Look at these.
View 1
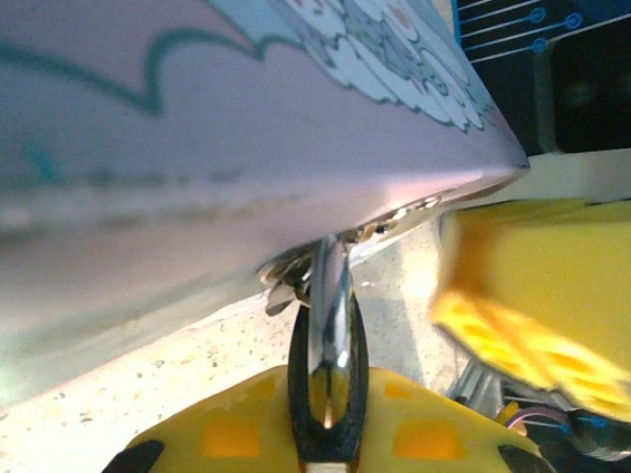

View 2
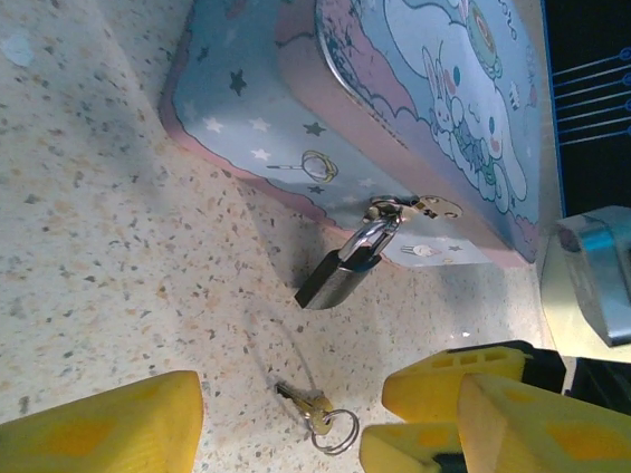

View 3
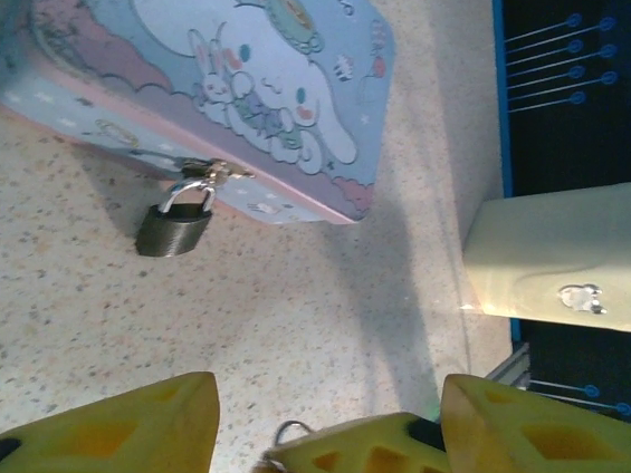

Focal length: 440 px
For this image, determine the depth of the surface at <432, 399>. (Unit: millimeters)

about 447 millimeters

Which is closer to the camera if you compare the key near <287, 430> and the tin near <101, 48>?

the tin

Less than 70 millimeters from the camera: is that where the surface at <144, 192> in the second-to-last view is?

no

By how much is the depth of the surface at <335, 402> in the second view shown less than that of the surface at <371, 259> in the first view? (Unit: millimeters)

101 millimeters

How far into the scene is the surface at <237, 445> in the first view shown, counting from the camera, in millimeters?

about 70 millimeters

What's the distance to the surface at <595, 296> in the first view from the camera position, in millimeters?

about 82 millimeters

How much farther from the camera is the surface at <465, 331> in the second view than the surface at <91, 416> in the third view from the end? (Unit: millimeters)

184 millimeters

